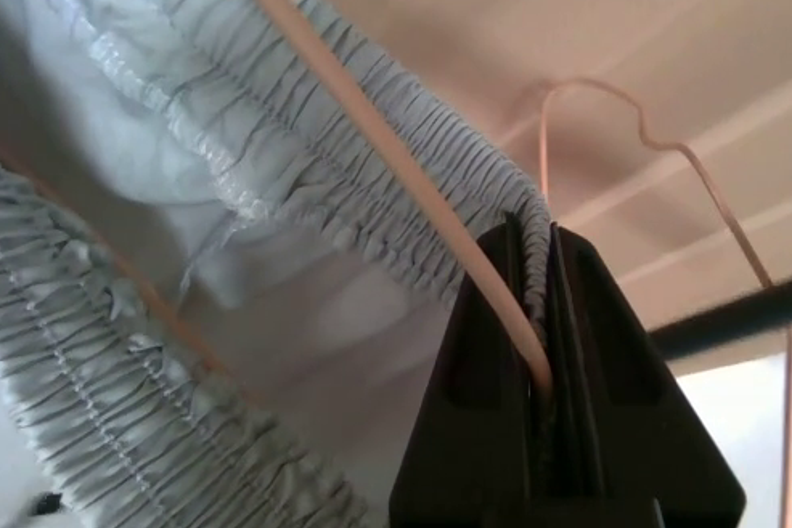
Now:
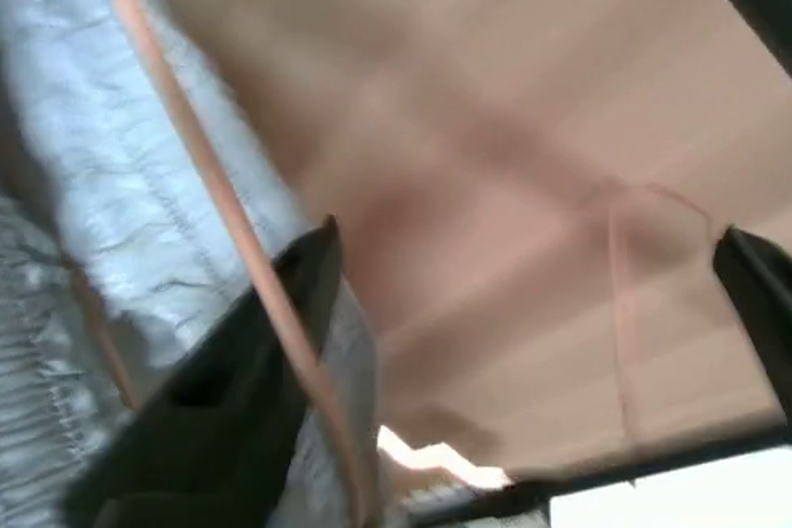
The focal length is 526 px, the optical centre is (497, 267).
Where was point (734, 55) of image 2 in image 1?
out of view
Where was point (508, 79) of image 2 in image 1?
out of view
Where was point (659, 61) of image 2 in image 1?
out of view
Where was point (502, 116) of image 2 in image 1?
[417, 11]
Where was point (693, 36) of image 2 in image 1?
out of view
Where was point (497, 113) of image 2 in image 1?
[412, 7]
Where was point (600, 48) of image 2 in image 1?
out of view
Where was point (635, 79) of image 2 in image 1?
out of view
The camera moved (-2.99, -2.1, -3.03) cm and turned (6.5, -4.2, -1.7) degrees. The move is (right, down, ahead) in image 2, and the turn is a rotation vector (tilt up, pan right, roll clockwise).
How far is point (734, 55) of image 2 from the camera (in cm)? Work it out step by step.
In image 1: out of view, so can't triangulate
Depth by eye ≈ 39.1 cm
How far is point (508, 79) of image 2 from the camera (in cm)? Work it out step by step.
In image 1: out of view, so can't triangulate
Depth by eye ≈ 42.4 cm
